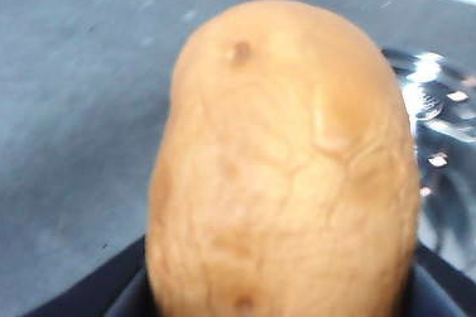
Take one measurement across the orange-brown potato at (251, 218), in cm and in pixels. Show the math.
Physical size ≈ 4.7 cm
Endpoints: (149, 211), (416, 231)
Size in pixels = √((416 − 149)² + (231 − 211)²) = 268 px
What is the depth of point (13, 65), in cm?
65.7
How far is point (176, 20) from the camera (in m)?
0.71
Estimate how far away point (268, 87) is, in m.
0.09
